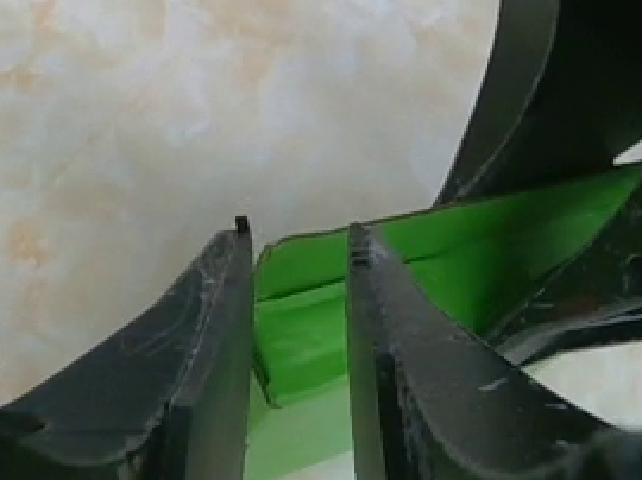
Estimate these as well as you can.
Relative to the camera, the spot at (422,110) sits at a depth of 14.1 inches.
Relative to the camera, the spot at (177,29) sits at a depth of 13.2 inches.
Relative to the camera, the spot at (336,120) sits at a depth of 13.5 inches.
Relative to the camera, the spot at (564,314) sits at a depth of 7.6 inches.
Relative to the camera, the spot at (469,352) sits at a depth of 3.8 inches.
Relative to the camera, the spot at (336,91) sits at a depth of 13.7 inches.
